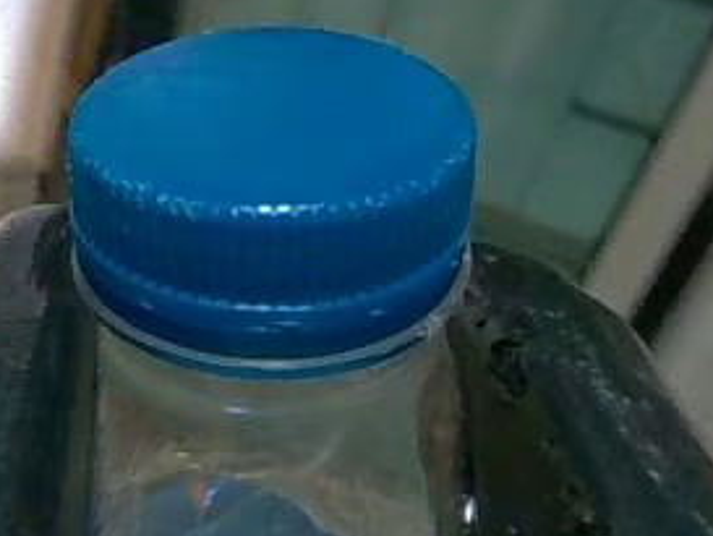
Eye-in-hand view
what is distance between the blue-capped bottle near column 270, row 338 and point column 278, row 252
0.3 inches.
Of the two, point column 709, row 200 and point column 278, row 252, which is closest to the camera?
Point column 278, row 252.
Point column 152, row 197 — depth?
2.6 inches.
